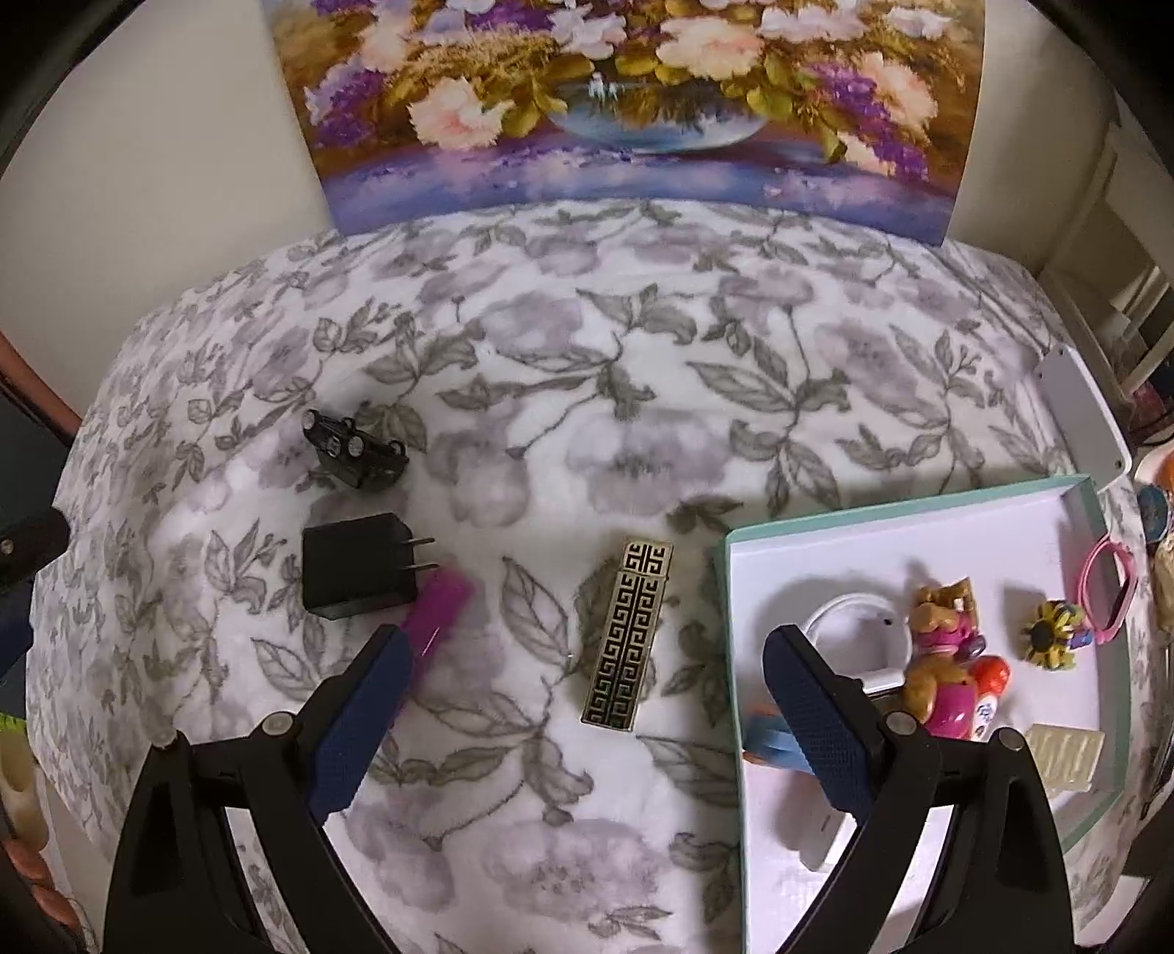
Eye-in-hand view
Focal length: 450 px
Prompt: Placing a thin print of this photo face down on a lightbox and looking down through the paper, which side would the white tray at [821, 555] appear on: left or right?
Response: left

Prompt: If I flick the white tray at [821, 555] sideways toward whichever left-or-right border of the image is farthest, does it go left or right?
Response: left

